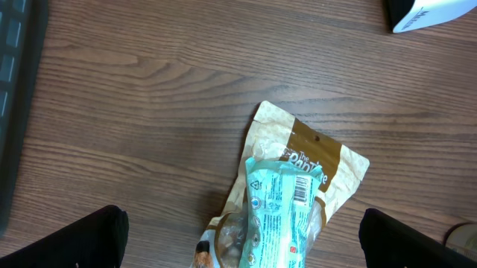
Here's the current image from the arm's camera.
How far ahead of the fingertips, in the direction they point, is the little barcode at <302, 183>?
127 mm

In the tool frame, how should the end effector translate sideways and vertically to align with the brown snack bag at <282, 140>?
46 mm right, 49 mm down

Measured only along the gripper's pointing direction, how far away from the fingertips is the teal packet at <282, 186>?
125 mm

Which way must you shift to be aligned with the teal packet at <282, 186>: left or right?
Right

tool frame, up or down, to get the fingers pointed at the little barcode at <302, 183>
Down

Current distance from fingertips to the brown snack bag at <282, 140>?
176 mm

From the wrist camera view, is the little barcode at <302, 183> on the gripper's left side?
No

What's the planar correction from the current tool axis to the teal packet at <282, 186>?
43 mm right, 82 mm down

